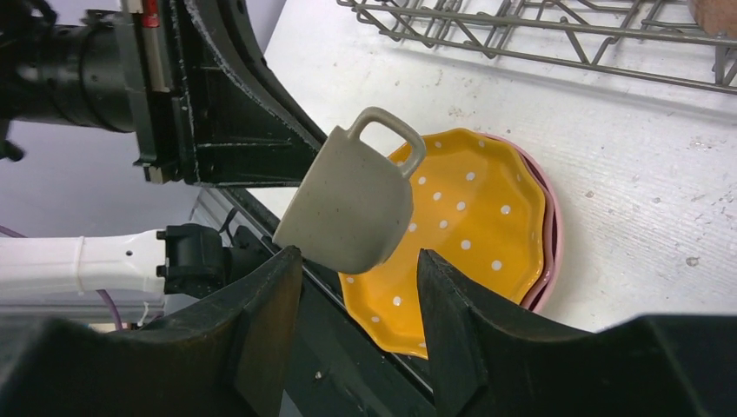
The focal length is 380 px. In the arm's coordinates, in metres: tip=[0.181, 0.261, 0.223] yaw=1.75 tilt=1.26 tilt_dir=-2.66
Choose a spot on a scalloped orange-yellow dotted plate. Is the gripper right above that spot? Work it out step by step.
Scalloped orange-yellow dotted plate: pixel (477, 193)
Spot straight below the gripper: (517, 280)
Offset right in the image ≈ -0.029 m
Offset up in the image ≈ 0.074 m
Image right, in the arm's axes = (cos(yaw), sin(yaw)) = (cos(1.75), sin(1.75)) = (-0.178, 0.984)
Image up, in the arm's axes = (-sin(yaw), cos(yaw)) = (-0.984, -0.178)
Move = offset right × image right + offset up × image up = -0.029 × (-0.178, 0.984) + 0.074 × (-0.984, -0.178) = (-0.068, -0.042) m
New position = tip + move = (0.181, 0.261) + (-0.068, -0.042) = (0.113, 0.219) m
Length of the move = √((-0.068)² + (-0.042)²) = 0.080 m
Lined up (within 0.02 m)? 0.080 ≥ 0.02, so no
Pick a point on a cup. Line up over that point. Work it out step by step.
Cup: pixel (346, 217)
Spot straight below the gripper: (517, 280)
Offset right in the image ≈ -0.017 m
Offset up in the image ≈ 0.019 m
Image right, in the arm's axes = (cos(yaw), sin(yaw)) = (cos(1.75), sin(1.75)) = (-0.178, 0.984)
Image up, in the arm's axes = (-sin(yaw), cos(yaw)) = (-0.984, -0.178)
Move = offset right × image right + offset up × image up = -0.017 × (-0.178, 0.984) + 0.019 × (-0.984, -0.178) = (-0.016, -0.020) m
New position = tip + move = (0.181, 0.261) + (-0.016, -0.020) = (0.165, 0.241) m
Length of the move = √((-0.016)² + (-0.020)²) = 0.026 m
Lined up before moving (within 0.02 m)? 0.026 ≥ 0.02, so no
